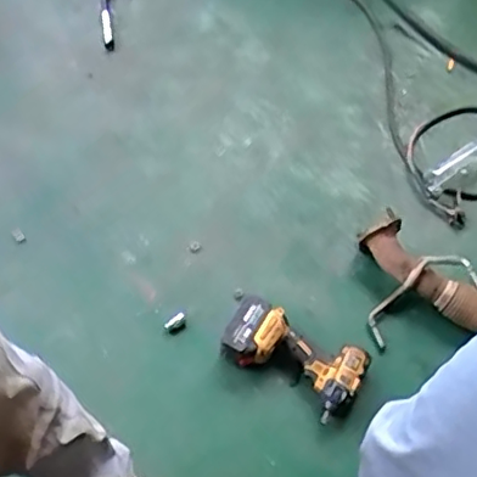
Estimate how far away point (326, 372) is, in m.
1.229
